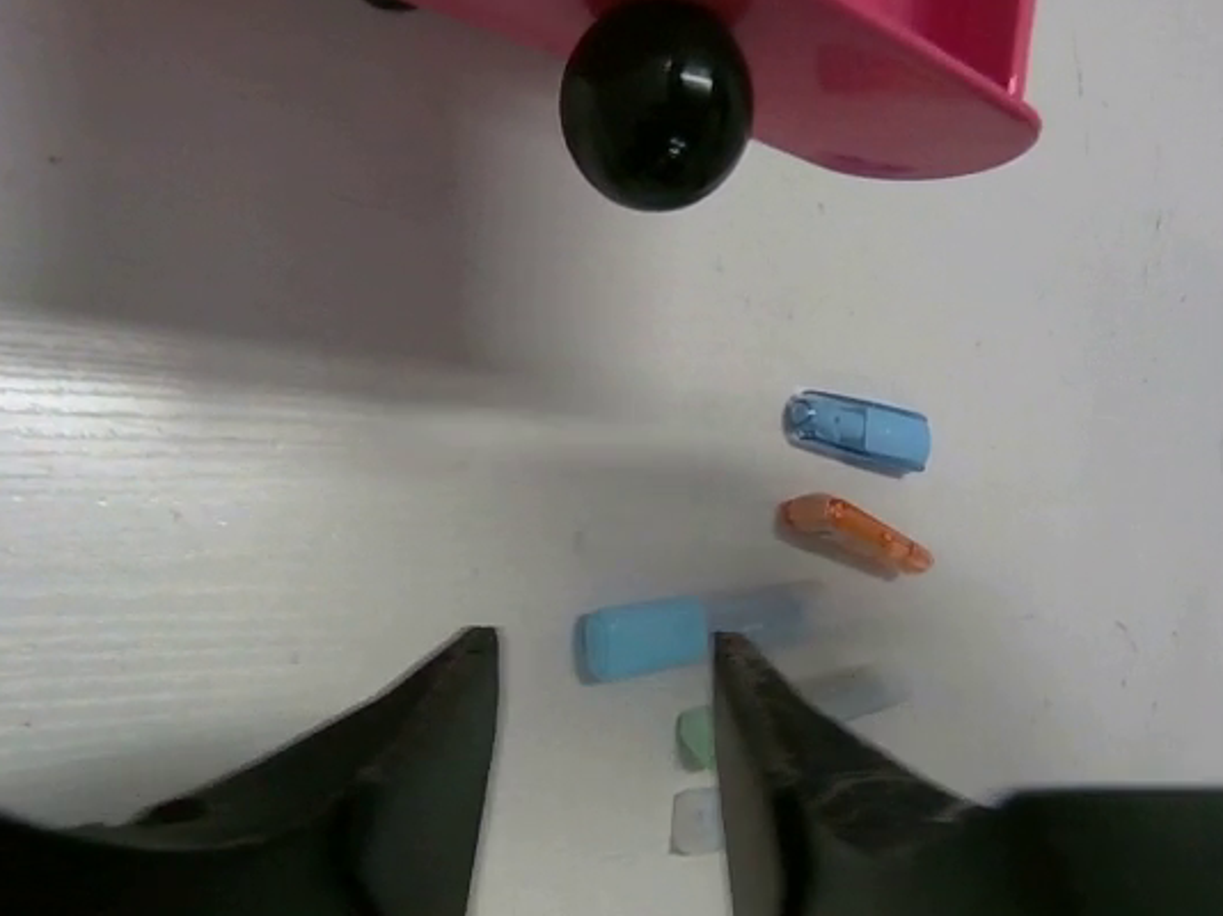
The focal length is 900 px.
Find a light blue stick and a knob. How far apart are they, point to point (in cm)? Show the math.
Light blue stick: pixel (649, 637), depth ~ 29.8 cm
Knob: pixel (653, 101), depth ~ 13.2 cm
Difference in the image plane ~ 9.6 cm
Depth difference = 29.8 - 13.2 = 16.6 cm
Total distance = sqrt(difference in the image plane**2 + depth difference**2) = sqrt(9.6**2 + 16.6**2) = 19.2 cm
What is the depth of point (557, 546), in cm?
29.5
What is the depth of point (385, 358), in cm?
25.8
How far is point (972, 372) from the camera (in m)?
0.450
